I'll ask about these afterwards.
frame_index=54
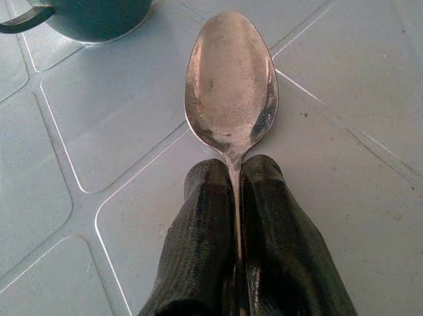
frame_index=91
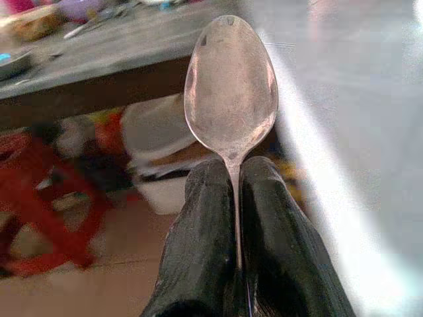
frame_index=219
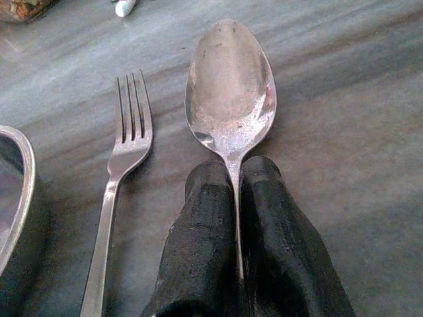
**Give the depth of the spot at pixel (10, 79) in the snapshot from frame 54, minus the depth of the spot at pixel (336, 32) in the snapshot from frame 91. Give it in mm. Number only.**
-166

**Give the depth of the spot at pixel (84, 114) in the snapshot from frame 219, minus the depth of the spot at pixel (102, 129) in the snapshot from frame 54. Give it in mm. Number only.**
24

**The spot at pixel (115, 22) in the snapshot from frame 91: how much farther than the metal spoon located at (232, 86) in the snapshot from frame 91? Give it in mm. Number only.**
637

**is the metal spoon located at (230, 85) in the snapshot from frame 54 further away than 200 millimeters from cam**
No.

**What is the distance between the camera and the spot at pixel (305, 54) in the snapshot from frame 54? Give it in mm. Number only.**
131

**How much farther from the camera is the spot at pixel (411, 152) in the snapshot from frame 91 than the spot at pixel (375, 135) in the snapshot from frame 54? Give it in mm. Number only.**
44

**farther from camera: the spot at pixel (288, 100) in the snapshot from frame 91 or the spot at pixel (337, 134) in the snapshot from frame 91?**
spot at pixel (288, 100) in the snapshot from frame 91

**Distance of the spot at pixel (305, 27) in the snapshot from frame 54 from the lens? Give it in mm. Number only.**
139

